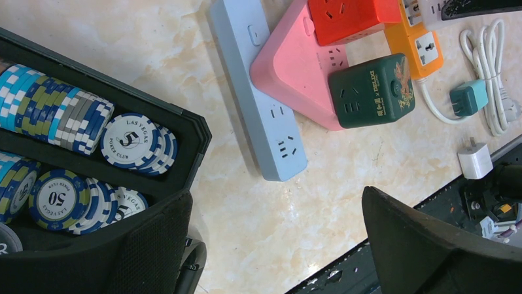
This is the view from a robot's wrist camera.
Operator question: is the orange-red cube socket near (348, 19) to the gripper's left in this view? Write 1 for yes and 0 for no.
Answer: 0
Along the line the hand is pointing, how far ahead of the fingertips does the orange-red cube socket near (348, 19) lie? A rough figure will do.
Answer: 6in
